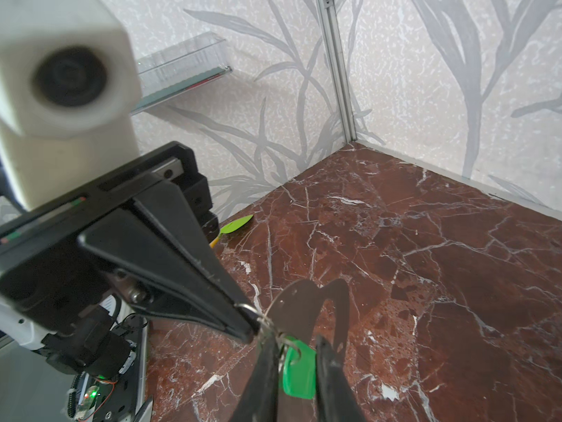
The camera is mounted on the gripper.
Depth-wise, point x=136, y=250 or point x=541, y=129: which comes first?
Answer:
point x=136, y=250
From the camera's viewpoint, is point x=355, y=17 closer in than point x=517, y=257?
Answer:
no
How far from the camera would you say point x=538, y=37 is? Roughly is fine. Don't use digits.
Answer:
three hundred thirteen millimetres
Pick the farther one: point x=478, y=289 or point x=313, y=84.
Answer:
point x=313, y=84
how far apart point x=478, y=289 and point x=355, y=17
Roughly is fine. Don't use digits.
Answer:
six hundred eleven millimetres
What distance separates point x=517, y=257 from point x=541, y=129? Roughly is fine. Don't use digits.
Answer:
one hundred ninety-six millimetres
